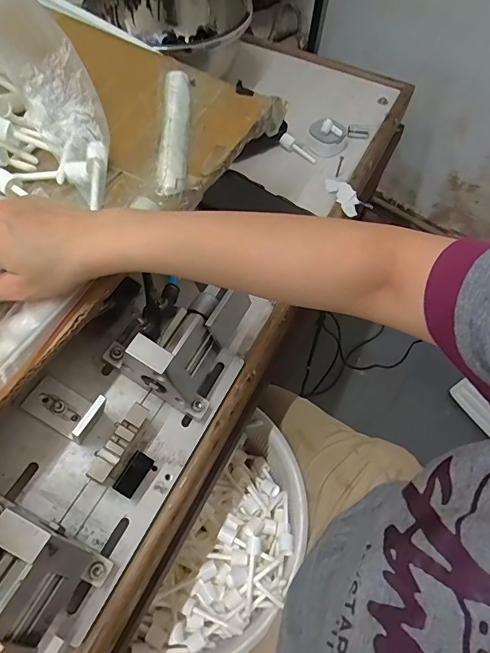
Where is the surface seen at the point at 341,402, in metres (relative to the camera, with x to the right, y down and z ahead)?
(0.227, 0.181, 0.994)

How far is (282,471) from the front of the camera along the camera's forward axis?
0.588 m

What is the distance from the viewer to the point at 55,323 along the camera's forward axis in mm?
311

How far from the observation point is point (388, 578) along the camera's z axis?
250 millimetres

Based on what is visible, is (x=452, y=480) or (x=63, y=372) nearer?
(x=452, y=480)

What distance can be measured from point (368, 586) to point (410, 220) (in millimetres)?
1562

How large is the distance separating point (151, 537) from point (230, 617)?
0.206 meters

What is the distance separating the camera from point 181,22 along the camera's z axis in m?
0.766

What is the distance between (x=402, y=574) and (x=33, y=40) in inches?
19.60

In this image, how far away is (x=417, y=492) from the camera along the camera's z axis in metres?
0.272

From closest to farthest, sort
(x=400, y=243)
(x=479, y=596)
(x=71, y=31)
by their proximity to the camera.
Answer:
(x=479, y=596), (x=400, y=243), (x=71, y=31)

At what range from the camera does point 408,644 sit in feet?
0.727

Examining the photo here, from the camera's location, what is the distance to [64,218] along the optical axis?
0.292 m

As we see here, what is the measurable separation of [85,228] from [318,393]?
2.632ft

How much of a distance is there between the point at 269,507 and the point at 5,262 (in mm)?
454

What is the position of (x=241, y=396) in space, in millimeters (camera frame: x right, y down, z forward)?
(-4, 74, 442)

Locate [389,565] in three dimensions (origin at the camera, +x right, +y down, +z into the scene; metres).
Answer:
(0.087, 0.144, 0.252)

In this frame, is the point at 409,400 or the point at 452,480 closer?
the point at 452,480

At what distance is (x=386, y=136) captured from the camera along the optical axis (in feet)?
2.325

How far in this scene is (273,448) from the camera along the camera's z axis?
0.603m

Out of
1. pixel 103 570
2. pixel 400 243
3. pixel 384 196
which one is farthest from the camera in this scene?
pixel 384 196

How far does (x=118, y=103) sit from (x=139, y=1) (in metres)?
0.362

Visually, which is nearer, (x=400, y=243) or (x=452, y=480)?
(x=452, y=480)
